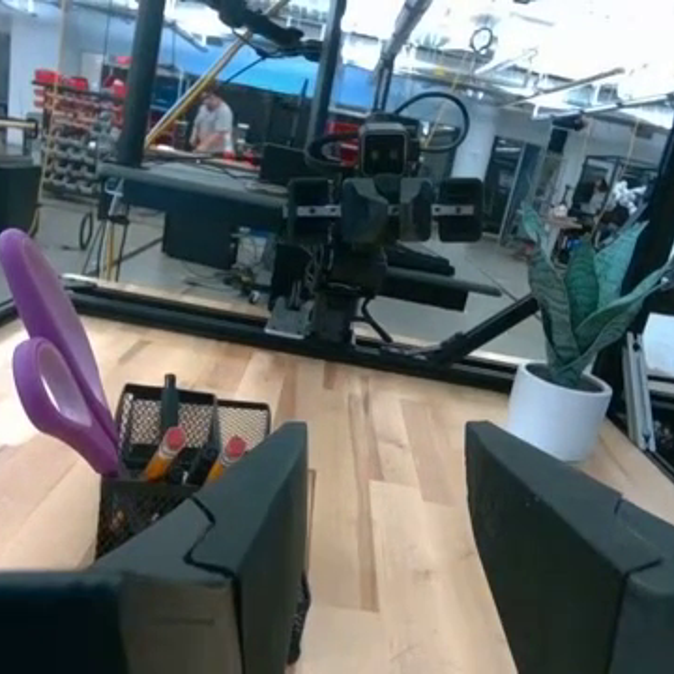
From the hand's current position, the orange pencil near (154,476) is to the left.
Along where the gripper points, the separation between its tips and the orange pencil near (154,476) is 5.4 in.
